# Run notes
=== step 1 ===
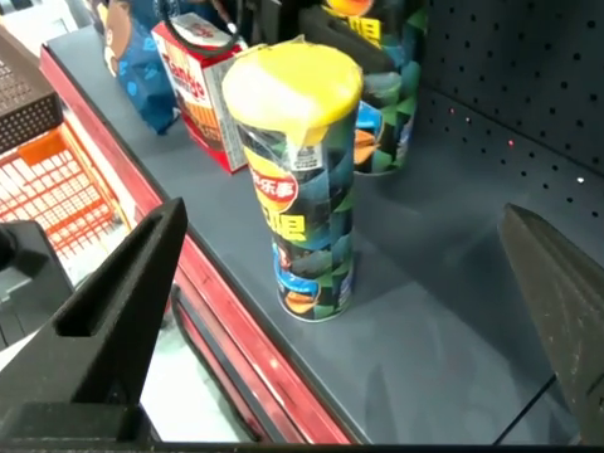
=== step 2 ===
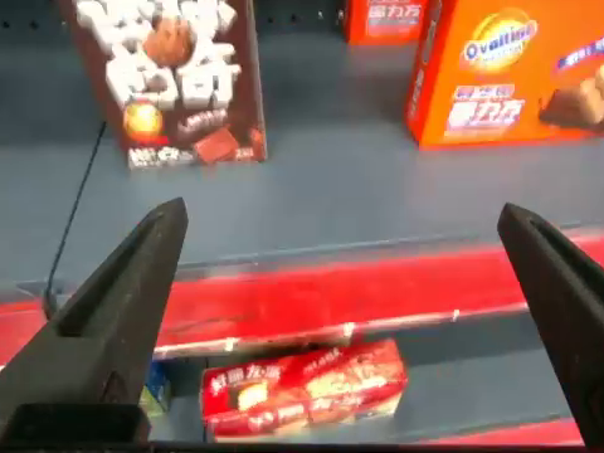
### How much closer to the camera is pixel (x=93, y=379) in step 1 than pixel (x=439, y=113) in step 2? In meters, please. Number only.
0.191

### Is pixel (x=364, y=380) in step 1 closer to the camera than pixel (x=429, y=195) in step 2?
no

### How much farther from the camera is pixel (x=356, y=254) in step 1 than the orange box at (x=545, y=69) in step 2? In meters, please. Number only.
0.149

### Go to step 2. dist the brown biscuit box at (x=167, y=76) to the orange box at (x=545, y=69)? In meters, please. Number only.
0.226

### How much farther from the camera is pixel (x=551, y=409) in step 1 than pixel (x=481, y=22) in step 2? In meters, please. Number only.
0.077

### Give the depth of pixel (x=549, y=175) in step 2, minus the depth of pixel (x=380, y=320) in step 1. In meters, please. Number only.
-0.092

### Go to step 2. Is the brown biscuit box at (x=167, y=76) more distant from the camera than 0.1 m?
yes

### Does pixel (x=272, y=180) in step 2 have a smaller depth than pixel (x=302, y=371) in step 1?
yes

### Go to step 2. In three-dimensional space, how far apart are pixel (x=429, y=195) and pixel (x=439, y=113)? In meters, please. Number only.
0.055

